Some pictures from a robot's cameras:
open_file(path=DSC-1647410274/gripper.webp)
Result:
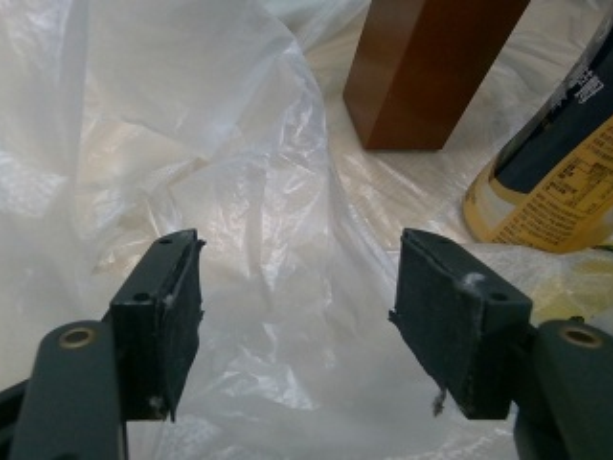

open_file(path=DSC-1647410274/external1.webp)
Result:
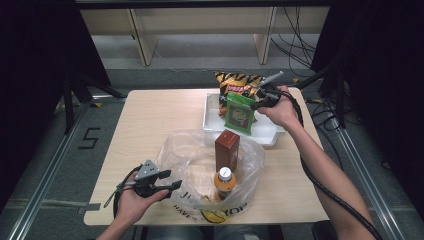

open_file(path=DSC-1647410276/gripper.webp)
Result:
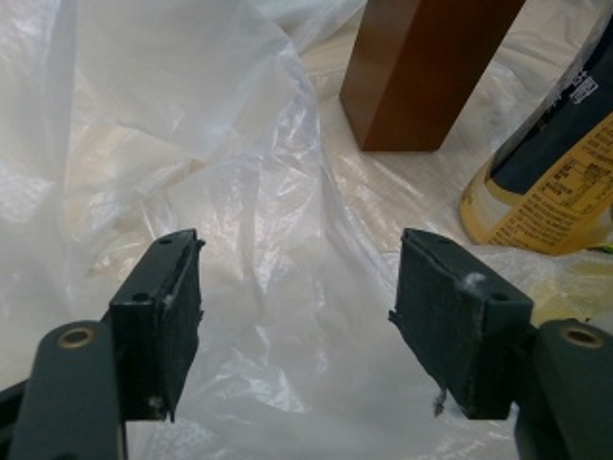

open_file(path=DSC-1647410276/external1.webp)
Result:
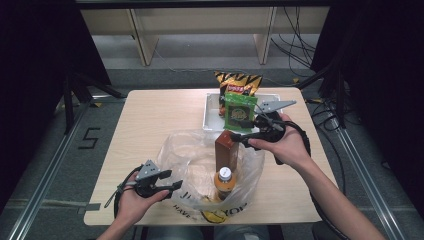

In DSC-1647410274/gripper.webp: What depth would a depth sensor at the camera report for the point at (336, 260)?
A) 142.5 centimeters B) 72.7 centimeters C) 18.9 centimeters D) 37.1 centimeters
C
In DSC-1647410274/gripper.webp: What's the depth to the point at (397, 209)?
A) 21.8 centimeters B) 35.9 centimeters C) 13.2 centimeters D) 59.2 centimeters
A
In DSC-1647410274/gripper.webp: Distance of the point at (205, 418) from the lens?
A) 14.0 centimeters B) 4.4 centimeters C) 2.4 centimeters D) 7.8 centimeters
A
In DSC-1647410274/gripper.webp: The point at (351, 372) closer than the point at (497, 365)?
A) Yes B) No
B
